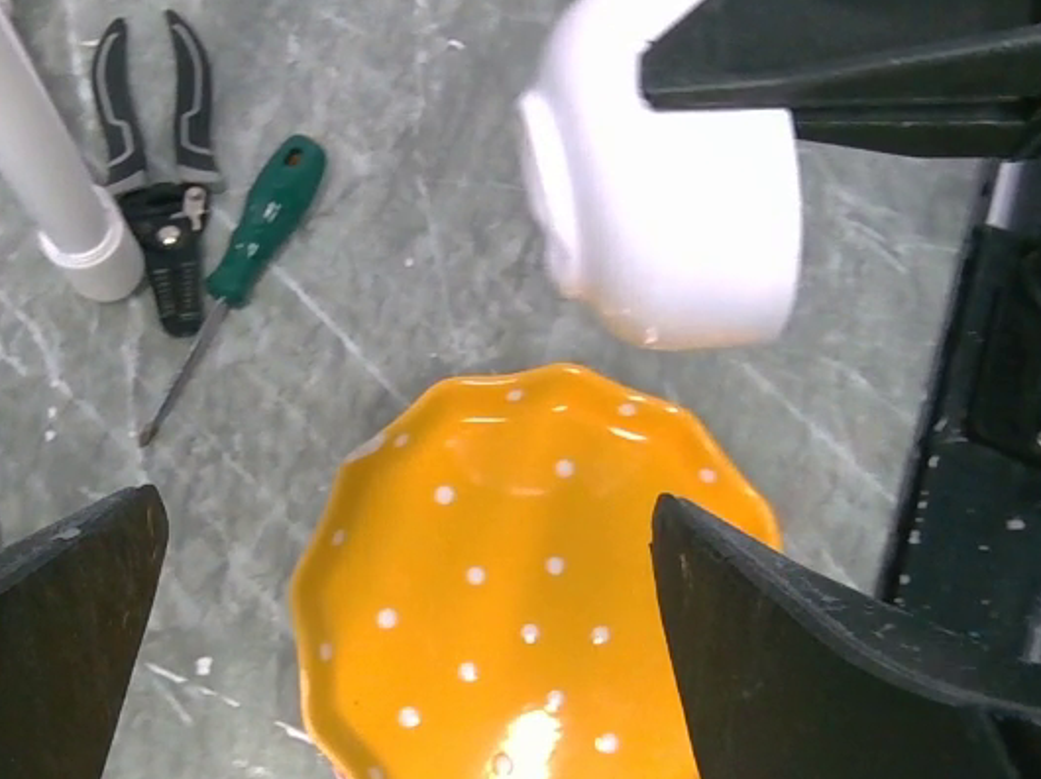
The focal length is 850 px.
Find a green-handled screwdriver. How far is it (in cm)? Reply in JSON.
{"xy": [293, 171], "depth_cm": 38.4}
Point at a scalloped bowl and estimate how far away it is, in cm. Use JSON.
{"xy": [492, 697], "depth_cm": 32.6}
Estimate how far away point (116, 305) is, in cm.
38.9
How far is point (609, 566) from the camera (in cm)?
34.2
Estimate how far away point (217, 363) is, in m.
0.384
